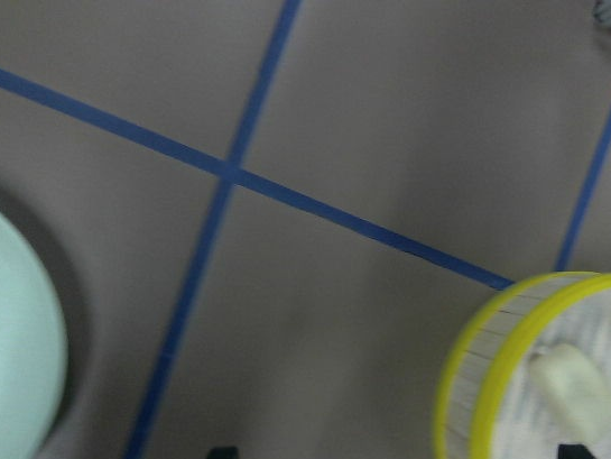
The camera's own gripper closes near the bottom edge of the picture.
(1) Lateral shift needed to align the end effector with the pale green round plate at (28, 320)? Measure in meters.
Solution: left: 0.190 m
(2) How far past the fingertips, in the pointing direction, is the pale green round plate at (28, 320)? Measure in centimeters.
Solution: 12.5 cm
